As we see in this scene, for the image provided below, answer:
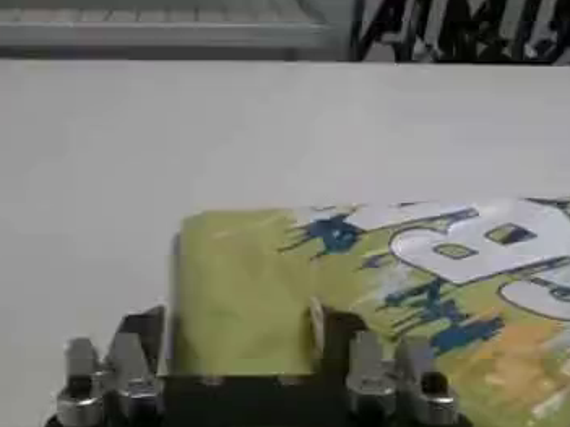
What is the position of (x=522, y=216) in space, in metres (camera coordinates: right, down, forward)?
(0.128, 0.001, 0.316)

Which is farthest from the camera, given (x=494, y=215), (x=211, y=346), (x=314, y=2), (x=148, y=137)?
(x=314, y=2)

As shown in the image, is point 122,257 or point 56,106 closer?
point 122,257

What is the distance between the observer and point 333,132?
402 millimetres

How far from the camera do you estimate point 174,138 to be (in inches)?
14.75

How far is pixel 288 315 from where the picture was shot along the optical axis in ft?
0.774

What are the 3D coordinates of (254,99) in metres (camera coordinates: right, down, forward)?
(-0.027, -0.095, 0.449)

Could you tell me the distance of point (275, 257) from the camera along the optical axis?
0.878 ft

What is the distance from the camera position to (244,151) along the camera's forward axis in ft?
1.201

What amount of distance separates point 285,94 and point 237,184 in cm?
16.5

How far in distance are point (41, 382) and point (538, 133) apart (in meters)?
0.375

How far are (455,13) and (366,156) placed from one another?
0.859 meters

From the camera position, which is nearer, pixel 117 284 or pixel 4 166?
pixel 117 284

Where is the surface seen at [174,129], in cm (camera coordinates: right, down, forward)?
(-8.3, -6.3, 39.1)

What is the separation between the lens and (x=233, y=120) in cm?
41.0

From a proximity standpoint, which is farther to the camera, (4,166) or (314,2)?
(314,2)

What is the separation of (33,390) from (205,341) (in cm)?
6.8

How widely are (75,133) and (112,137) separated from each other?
0.029 m

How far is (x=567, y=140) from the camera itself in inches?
16.23

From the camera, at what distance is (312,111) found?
43.4 cm

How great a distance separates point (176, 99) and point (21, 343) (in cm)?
27.6

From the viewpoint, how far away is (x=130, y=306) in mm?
230

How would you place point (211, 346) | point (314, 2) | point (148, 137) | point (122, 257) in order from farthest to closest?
point (314, 2) > point (148, 137) > point (122, 257) > point (211, 346)
